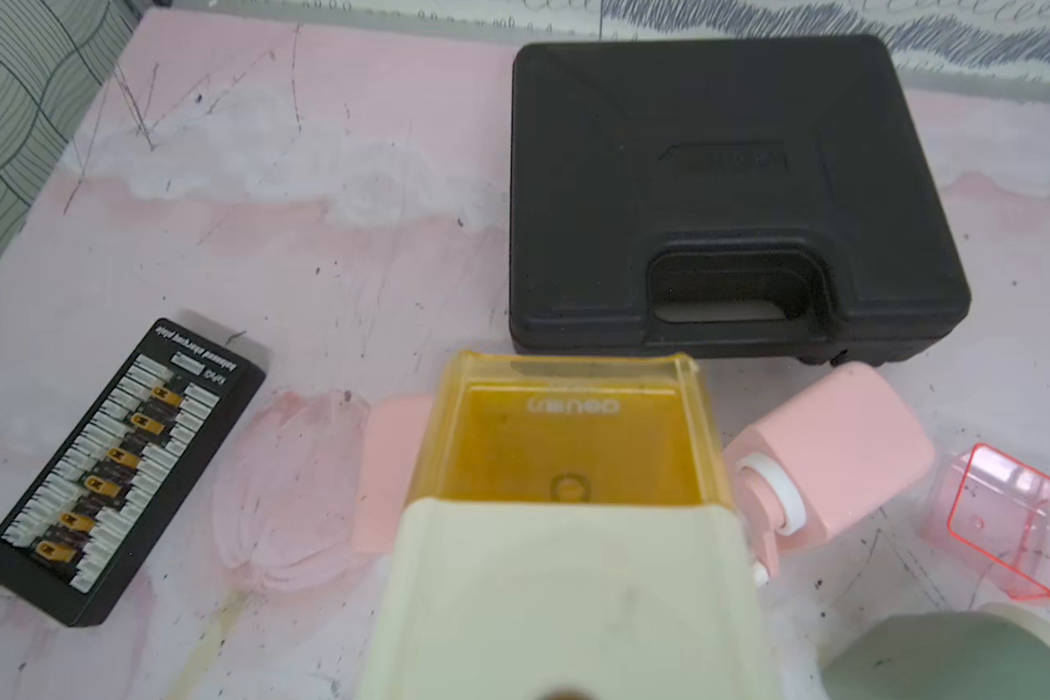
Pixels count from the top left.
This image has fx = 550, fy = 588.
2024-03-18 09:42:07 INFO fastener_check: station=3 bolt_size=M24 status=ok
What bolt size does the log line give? The log line gives a bolt size of M24.
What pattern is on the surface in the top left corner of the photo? It has a pattern of thin, dark, wavy lines.
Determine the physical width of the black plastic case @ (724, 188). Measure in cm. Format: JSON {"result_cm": 22.7}
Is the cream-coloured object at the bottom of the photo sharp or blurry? Slightly blurry
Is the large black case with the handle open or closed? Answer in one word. Closed
